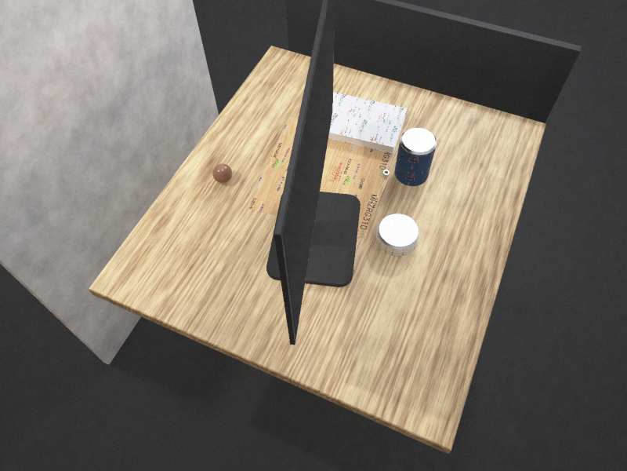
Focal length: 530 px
The camera is separated from the spot at (391,102) by 4 feet.
The camera is separated from the can at (414,156) by 3 feet.
The camera is separated from the ball at (222,173) by 4 feet.
The camera is separated from the spot at (31,359) by 5 feet.
The camera is separated from the spot at (196,133) by 5 feet.
The camera is separated from the spot at (277,80) by 4 feet.
Out of the monitor at (305,192) and the spot at (350,63), closest to the camera is the monitor at (305,192).
